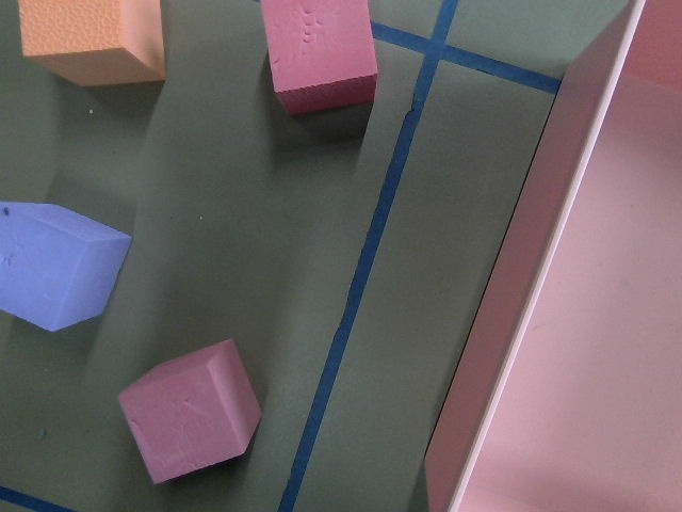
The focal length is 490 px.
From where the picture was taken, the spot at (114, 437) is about 35.3 cm away.
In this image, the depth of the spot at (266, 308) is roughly 34.4 cm.
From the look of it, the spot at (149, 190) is 34.1 cm from the camera.
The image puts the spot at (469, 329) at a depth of 33.9 cm.
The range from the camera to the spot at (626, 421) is 33.8 cm.
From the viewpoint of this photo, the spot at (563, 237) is 33.3 cm away.
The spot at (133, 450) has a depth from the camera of 35.3 cm.
